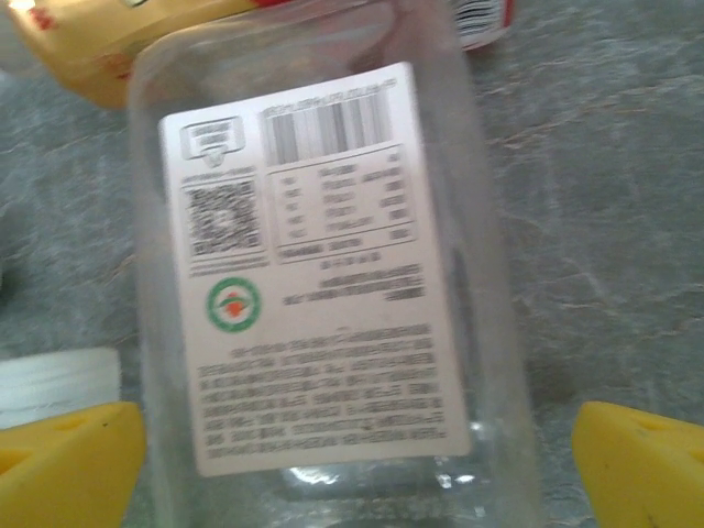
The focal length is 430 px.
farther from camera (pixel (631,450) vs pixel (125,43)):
Pixel (125,43)
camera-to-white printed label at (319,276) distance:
9.5 centimeters
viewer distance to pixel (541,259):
13.6 centimeters
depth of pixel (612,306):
13.1 centimeters
